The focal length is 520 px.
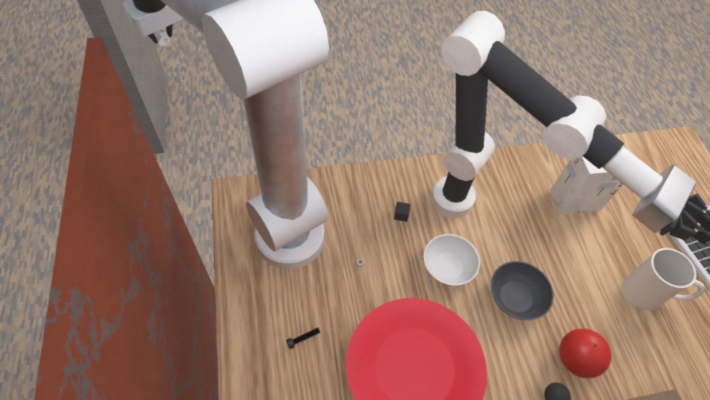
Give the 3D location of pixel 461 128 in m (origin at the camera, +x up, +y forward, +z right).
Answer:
(0.125, 0.905, 0.185)

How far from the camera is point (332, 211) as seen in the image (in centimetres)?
108.9

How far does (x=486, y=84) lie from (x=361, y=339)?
48.7 cm

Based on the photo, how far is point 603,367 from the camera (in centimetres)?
87.6

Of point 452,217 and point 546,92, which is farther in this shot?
point 452,217

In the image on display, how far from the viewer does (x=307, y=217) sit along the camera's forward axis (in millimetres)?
925

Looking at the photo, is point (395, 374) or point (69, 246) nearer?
point (69, 246)

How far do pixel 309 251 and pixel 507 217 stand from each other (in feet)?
1.404

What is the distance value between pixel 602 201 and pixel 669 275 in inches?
7.43

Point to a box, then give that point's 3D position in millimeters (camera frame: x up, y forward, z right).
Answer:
(583, 187), at (24, 1027, 451)

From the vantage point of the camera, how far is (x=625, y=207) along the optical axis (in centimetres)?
113.0

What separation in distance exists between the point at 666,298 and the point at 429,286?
1.407 feet

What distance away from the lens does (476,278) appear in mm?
1023

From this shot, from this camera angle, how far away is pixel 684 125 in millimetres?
2291

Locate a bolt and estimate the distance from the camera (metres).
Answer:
[302,337], 0.928 metres

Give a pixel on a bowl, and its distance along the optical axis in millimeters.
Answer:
[521,290], 1008 millimeters

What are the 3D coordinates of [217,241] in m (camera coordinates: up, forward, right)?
(-0.083, 1.038, -0.274)

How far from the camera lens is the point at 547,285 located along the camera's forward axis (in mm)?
987

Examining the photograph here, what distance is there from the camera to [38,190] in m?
1.953
